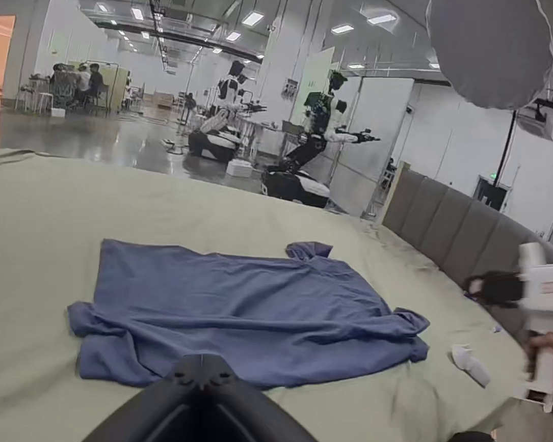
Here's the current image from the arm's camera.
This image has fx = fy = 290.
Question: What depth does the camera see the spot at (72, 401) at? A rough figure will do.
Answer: approx. 20 centimeters

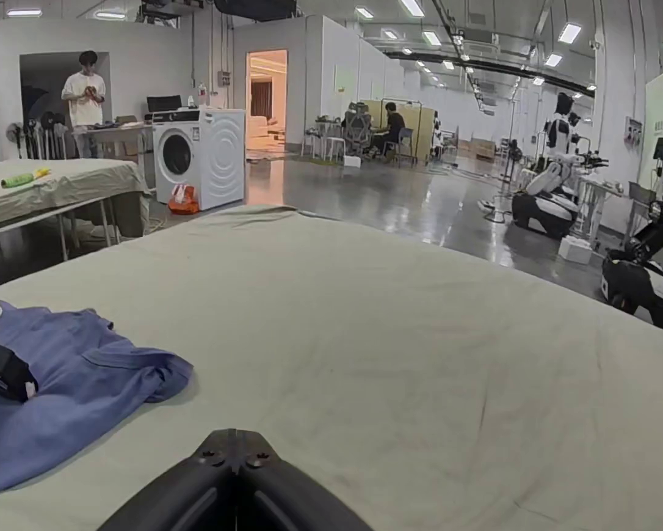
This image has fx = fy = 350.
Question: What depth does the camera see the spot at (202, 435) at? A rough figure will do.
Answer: approx. 31 centimeters

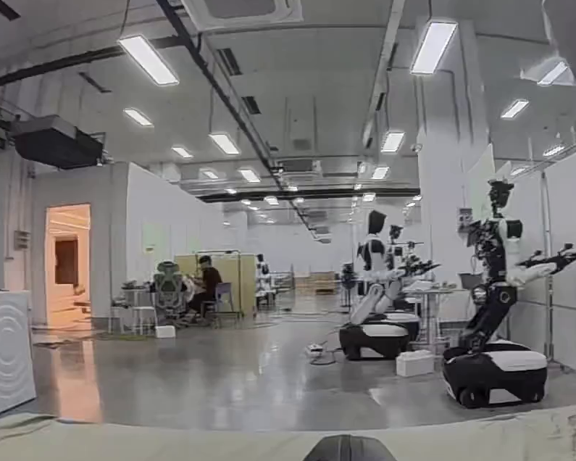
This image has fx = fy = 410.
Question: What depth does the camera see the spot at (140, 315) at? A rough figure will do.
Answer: approx. 649 centimeters

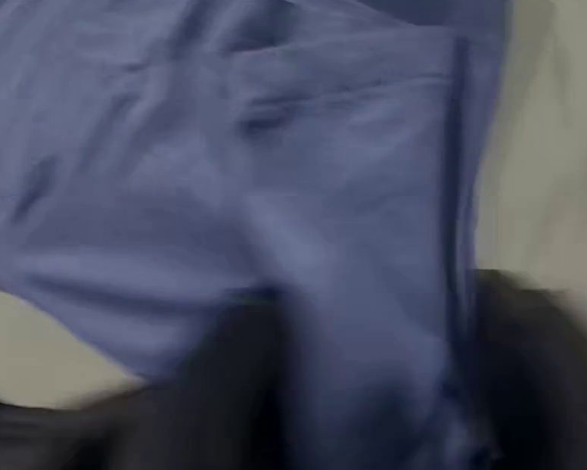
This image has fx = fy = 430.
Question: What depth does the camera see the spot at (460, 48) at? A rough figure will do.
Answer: approx. 12 centimeters

